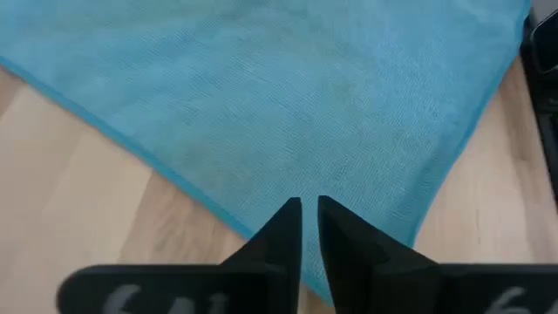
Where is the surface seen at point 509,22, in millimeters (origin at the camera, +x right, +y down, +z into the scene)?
(184, -111, 226)

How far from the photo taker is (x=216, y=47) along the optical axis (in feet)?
0.611

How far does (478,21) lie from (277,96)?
18.1 centimetres

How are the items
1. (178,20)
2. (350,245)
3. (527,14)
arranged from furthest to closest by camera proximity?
1. (527,14)
2. (178,20)
3. (350,245)

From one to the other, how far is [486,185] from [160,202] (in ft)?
0.611

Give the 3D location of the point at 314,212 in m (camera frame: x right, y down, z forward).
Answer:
(0.017, 0.028, 0.149)

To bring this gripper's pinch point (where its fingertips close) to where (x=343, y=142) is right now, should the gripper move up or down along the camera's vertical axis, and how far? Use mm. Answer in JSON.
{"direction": "up", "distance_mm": 29}

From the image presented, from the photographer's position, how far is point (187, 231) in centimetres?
13.9

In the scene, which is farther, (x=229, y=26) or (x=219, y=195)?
(x=229, y=26)

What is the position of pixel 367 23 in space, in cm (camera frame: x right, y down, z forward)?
(6.5, -10.2, 21.1)

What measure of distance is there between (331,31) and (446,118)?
0.099m

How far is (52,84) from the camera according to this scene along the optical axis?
162 mm

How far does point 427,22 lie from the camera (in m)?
0.218

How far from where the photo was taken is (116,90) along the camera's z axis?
165 millimetres

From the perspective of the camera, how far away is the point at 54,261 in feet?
0.418

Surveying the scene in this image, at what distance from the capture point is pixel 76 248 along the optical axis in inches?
5.14

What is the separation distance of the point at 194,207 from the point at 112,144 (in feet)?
0.191

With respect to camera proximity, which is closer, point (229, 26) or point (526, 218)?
point (526, 218)

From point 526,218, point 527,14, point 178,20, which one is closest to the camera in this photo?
point 526,218

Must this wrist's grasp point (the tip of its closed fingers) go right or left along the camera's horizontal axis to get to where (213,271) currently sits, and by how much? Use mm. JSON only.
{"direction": "left", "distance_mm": 19}

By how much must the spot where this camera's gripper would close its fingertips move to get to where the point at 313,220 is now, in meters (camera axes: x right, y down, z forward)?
(0.006, 0.012, 0.038)

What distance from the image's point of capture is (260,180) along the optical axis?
6.05 inches

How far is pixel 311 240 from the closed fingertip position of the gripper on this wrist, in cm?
4.0

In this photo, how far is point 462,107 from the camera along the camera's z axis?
7.45 inches

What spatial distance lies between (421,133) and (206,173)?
13.3 centimetres

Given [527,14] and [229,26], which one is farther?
[527,14]

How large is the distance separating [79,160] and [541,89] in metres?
0.294
